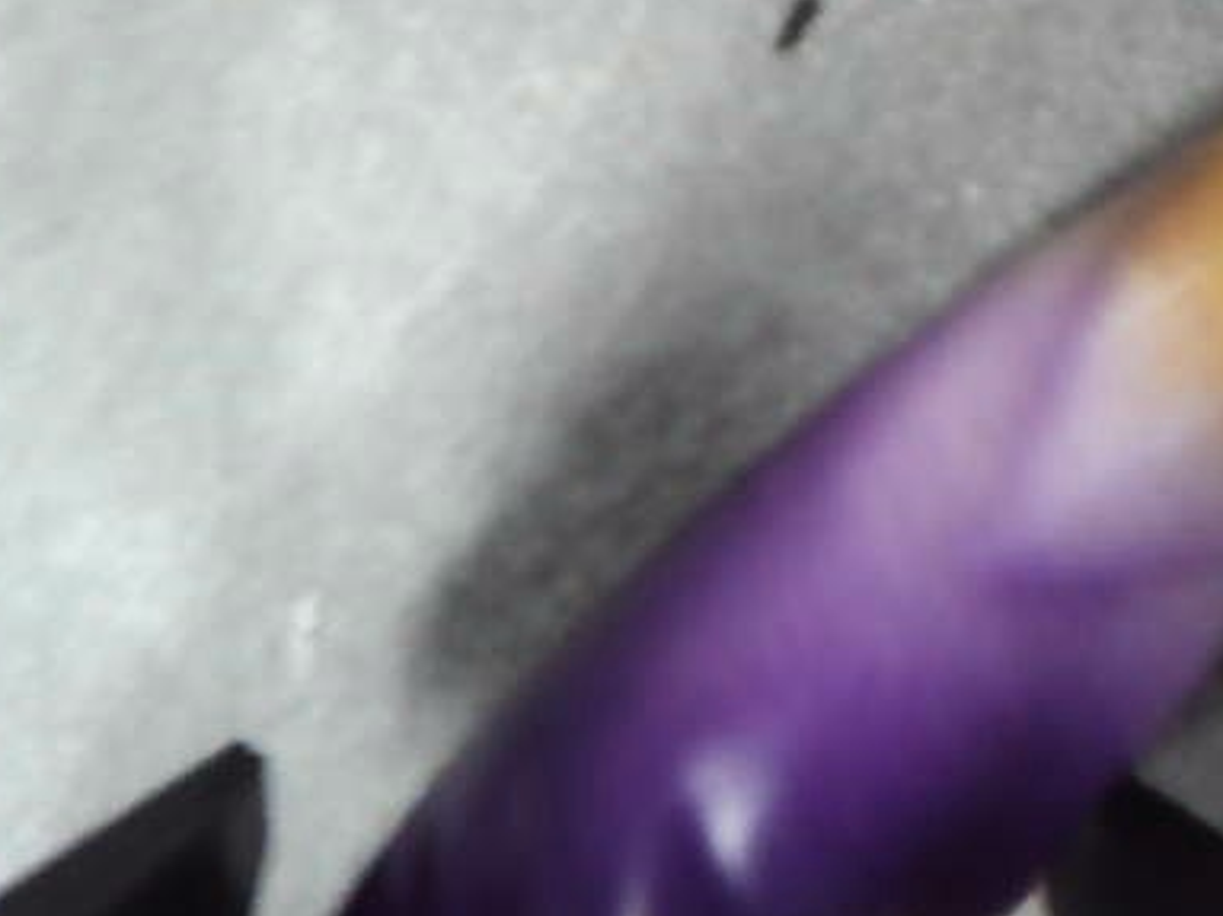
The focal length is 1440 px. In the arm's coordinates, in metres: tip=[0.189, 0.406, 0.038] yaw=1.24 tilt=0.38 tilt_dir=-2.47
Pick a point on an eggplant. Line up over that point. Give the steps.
Eggplant: pixel (879, 732)
Going straight down, the gripper lands at: (656, 785)
Gap right in the image ≈ 0.023 m
Gap up in the image ≈ 0.019 m
Image right, in the arm's axes = (cos(yaw), sin(yaw)) = (cos(1.24), sin(1.24)) = (0.325, 0.946)
Image up, in the arm's axes = (-sin(yaw), cos(yaw)) = (-0.946, 0.325)
Move = gap right × image right + gap up × image up = 0.023 × (0.325, 0.946) + 0.019 × (-0.946, 0.325) = (-0.010, 0.028) m
Target = tip + move = (0.189, 0.406) + (-0.010, 0.028) = (0.179, 0.434) m
Distance to move = √((-0.010)² + 0.028²) = 0.030 m
Lined up already (within 0.02 m)? 0.030 ≥ 0.02, so no
